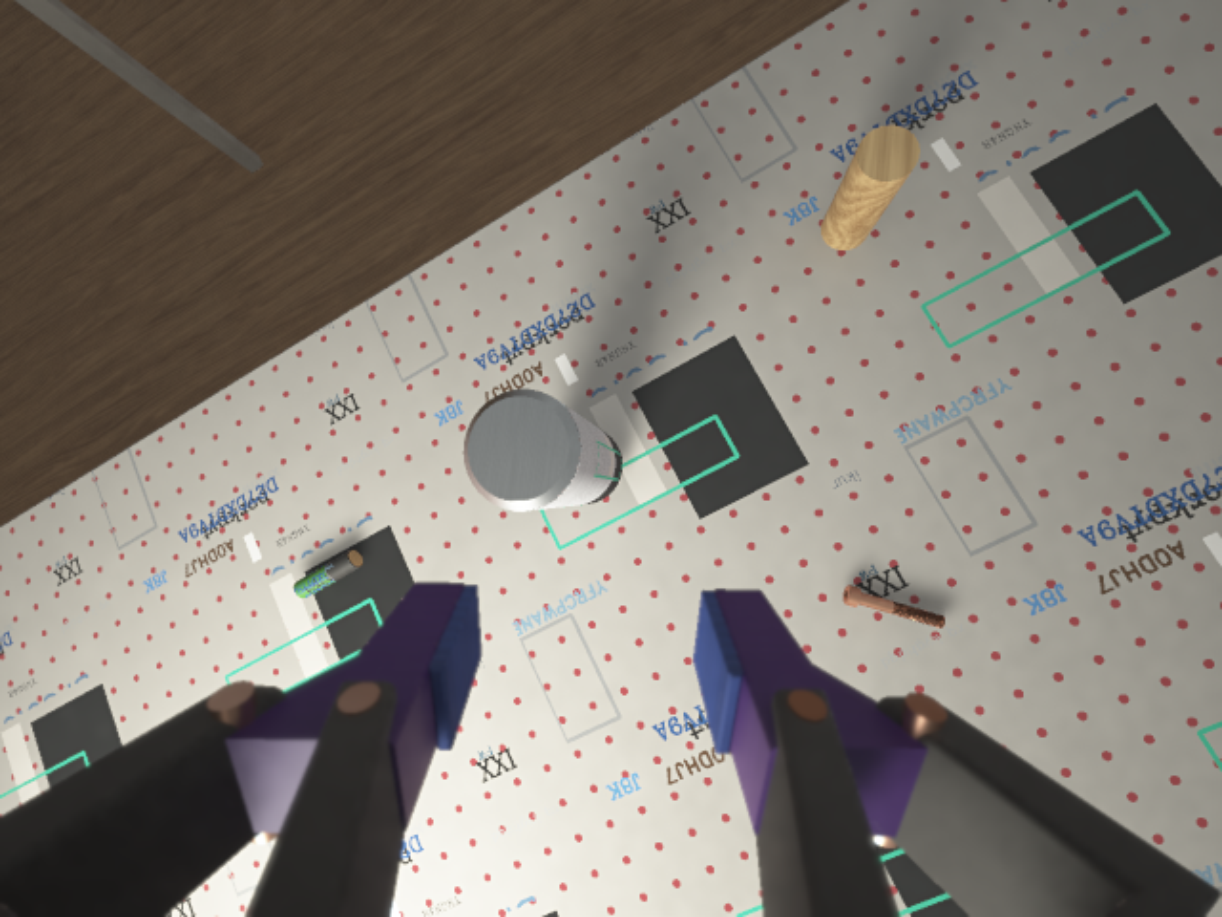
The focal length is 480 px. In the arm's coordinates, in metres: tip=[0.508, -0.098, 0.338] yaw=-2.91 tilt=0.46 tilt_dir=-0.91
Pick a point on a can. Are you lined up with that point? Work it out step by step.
Can: pixel (539, 453)
Going straight down, the gripper lands at: (664, 528)
Error right in the image ≈ -0.046 m
Error up in the image ≈ 0.040 m
Image right, in the arm's axes = (cos(yaw), sin(yaw)) = (cos(-2.91), sin(-2.91)) = (-0.973, -0.230)
Image up, in the arm's axes = (-sin(yaw), cos(yaw)) = (0.230, -0.973)
Move = error right × image right + error up × image up = -0.046 × (-0.973, -0.230) + 0.040 × (0.230, -0.973) = (0.054, -0.028) m
Goal = tip + move = (0.508, -0.098) + (0.054, -0.028) = (0.562, -0.126) m
Distance to move = √(0.054² + (-0.028)²) = 0.061 m
Lined up (within 0.02 m)? 0.061 ≥ 0.02, so no
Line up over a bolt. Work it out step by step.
Bolt: pixel (890, 606)
Going straight down, the gripper lands at: (664, 528)
Error right in the image ≈ 0.137 m
Error up in the image ≈ -0.038 m
Image right, in the arm's axes = (cos(yaw), sin(yaw)) = (cos(-2.91), sin(-2.91)) = (-0.973, -0.230)
Image up, in the arm's axes = (-sin(yaw), cos(yaw)) = (0.230, -0.973)
Move = error right × image right + error up × image up = 0.137 × (-0.973, -0.230) + (-0.038) × (0.230, -0.973) = (-0.142, 0.005) m
Goal = tip + move = (0.508, -0.098) + (-0.142, 0.005) = (0.366, -0.093) m
Distance to move = √((-0.142)² + 0.005²) = 0.142 m
Lined up already (within 0.02 m)? 0.142 ≥ 0.02, so no
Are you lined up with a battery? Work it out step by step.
Battery: pixel (329, 574)
Going straight down, the gripper lands at: (664, 528)
Error right in the image ≈ -0.239 m
Error up in the image ≈ -0.042 m
Image right, in the arm's axes = (cos(yaw), sin(yaw)) = (cos(-2.91), sin(-2.91)) = (-0.973, -0.230)
Image up, in the arm's axes = (-sin(yaw), cos(yaw)) = (0.230, -0.973)
Move = error right × image right + error up × image up = -0.239 × (-0.973, -0.230) + (-0.042) × (0.230, -0.973) = (0.223, 0.096) m
Goal = tip + move = (0.508, -0.098) + (0.223, 0.096) = (0.731, -0.002) m
Distance to move = √(0.223² + 0.096²) = 0.243 m
Lined up (within 0.02 m)? 0.243 ≥ 0.02, so no
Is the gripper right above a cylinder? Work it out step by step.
Cylinder: pixel (869, 186)
Going straight down, the gripper lands at: (664, 528)
Error right in the image ≈ 0.106 m
Error up in the image ≈ 0.190 m
Image right, in the arm's axes = (cos(yaw), sin(yaw)) = (cos(-2.91), sin(-2.91)) = (-0.973, -0.230)
Image up, in the arm's axes = (-sin(yaw), cos(yaw)) = (0.230, -0.973)
Move = error right × image right + error up × image up = 0.106 × (-0.973, -0.230) + 0.190 × (0.230, -0.973) = (-0.059, -0.209) m
Goal = tip + move = (0.508, -0.098) + (-0.059, -0.209) = (0.449, -0.307) m
Distance to move = √((-0.059)² + (-0.209)²) = 0.217 m
Lined up (within 0.02 m)? 0.217 ≥ 0.02, so no
